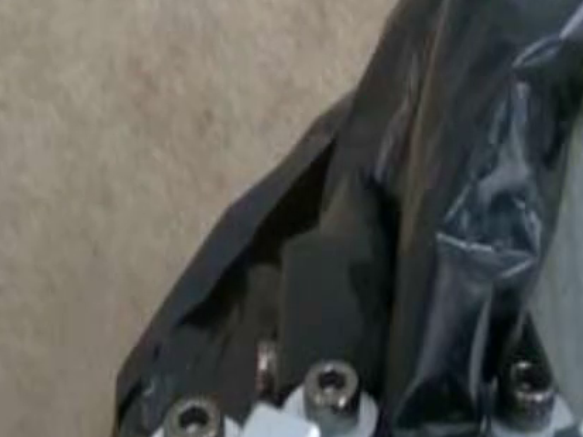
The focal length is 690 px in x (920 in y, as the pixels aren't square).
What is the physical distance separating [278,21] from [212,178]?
12.6 centimetres

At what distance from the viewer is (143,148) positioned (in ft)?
1.659

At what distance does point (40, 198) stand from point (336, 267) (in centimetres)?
40.3

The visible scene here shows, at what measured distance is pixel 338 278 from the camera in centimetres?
11.2

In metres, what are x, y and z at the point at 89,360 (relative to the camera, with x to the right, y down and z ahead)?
(-0.128, 0.068, 0.448)

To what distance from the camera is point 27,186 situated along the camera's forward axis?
476 millimetres

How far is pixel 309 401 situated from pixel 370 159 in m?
0.043

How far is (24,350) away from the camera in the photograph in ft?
1.445

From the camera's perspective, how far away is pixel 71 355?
0.446 meters

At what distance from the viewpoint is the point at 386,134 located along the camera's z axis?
127 millimetres

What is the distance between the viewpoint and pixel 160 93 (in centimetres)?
52.4

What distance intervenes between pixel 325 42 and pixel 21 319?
0.287m

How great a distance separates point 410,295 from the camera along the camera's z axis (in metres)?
0.099

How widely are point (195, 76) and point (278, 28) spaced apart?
0.264 feet

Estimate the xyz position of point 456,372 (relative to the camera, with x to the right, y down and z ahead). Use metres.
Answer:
(0.023, 0.016, 0.095)

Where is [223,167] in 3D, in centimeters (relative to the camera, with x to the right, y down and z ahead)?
(-4.9, -2.9, 51.8)

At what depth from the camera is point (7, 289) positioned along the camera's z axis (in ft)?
1.476
